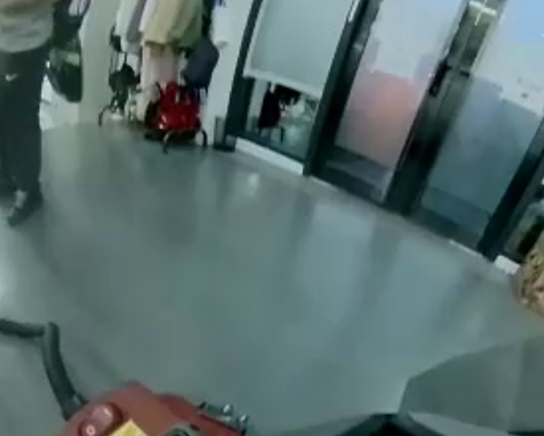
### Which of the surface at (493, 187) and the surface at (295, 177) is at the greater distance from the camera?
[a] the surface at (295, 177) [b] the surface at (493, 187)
[a] the surface at (295, 177)

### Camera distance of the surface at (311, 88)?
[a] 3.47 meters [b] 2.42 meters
[b] 2.42 meters

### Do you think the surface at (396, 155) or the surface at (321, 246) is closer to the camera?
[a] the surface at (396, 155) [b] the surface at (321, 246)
[b] the surface at (321, 246)

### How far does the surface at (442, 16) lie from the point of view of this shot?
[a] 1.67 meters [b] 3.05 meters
[a] 1.67 meters

